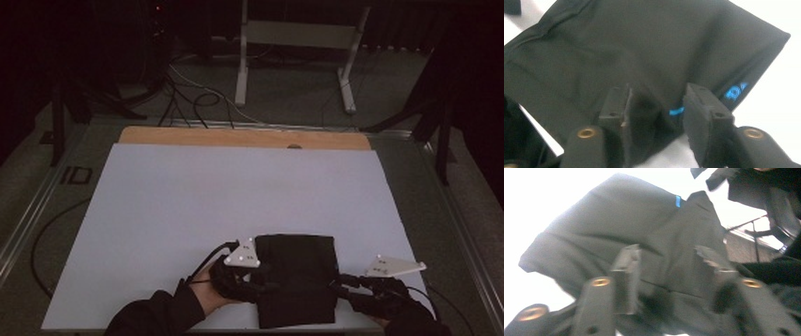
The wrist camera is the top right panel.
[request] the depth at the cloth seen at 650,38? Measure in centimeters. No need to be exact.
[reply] 18 cm
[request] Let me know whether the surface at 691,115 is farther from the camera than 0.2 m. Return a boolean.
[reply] false
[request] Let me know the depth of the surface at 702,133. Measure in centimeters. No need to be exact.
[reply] 8 cm
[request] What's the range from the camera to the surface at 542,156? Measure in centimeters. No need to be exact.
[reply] 19 cm
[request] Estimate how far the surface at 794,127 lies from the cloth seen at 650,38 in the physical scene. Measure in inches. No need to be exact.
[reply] 5 in
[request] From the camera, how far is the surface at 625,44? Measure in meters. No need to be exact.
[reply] 0.18 m
